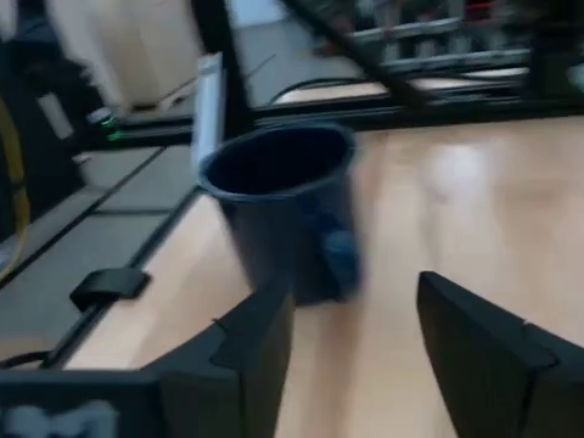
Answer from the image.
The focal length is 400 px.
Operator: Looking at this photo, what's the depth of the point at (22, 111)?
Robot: 2.16 metres.
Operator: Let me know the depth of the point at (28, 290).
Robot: 1.65 metres.
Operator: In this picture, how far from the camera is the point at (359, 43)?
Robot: 0.41 metres.
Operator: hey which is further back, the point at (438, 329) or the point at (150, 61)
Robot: The point at (150, 61).
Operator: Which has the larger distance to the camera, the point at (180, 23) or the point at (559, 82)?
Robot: The point at (180, 23).
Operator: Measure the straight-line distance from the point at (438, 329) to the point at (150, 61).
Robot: 3.87 metres.
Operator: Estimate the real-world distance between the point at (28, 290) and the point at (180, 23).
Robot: 2.94 metres.
